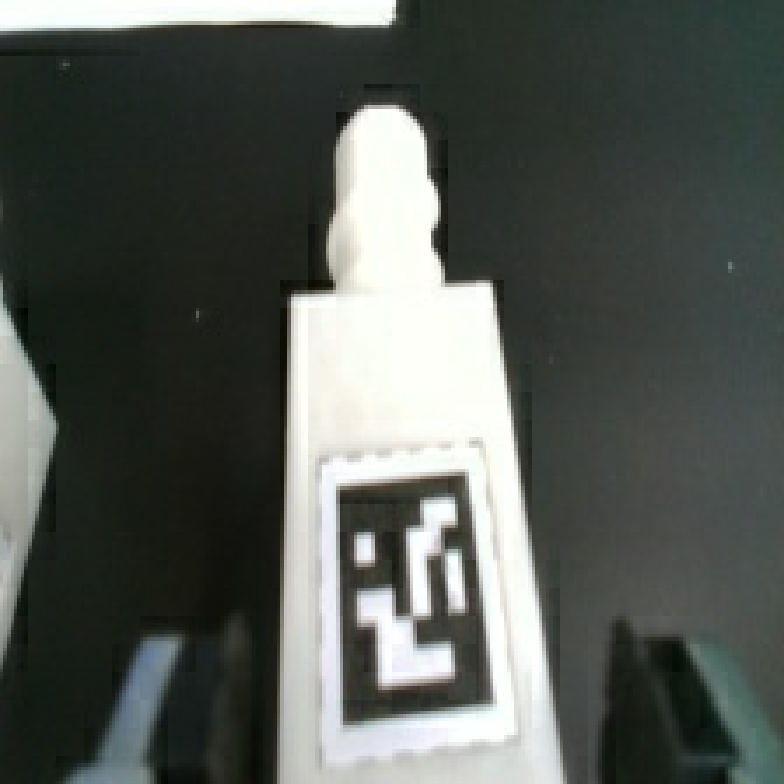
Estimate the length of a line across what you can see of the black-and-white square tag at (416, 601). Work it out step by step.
Physical size ≈ 2.5 cm
Endpoints: (322, 612), (499, 593)
Size in pixels = √((499 - 322)² + (612 - 593)²) = 178 px
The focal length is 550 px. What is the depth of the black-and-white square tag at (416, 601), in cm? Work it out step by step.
Depth = focal length × physical size / size in pixels = 550 × 2.5 / 178 = 7.7 cm
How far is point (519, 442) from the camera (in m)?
0.126
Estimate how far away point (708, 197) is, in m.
0.157
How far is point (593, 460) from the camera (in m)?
0.125
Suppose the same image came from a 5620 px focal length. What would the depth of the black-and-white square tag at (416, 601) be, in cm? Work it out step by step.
Depth = focal length × physical size / size in pixels = 5620 × 2.5 / 178 = 78.9 cm
